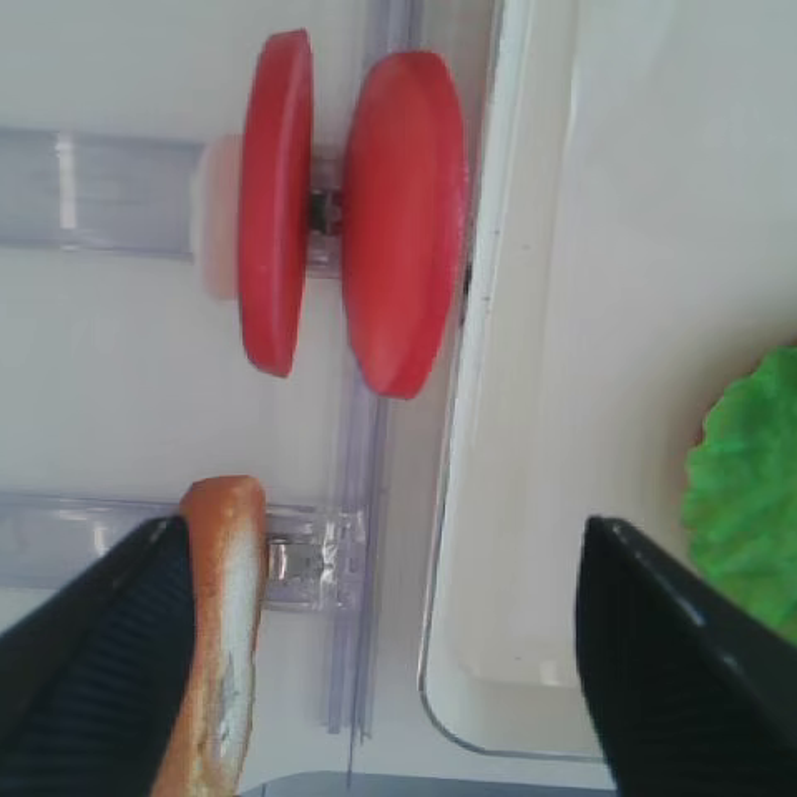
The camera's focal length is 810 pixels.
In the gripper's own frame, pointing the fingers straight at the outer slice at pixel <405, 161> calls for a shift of 0.5 centimeters to the right and 4.7 centimeters up.
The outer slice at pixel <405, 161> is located 8.5 centimeters from the end effector's fingertips.
